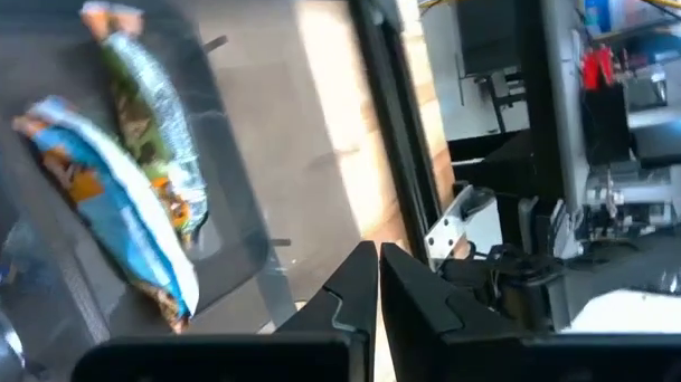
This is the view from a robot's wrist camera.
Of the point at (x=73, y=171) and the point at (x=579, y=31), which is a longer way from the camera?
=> The point at (x=579, y=31).
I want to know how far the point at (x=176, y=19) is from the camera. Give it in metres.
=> 0.228 m.
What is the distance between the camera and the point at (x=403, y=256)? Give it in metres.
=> 0.093 m.
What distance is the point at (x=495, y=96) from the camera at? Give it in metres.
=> 3.523 m.
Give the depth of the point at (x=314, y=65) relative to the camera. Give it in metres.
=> 0.335 m.
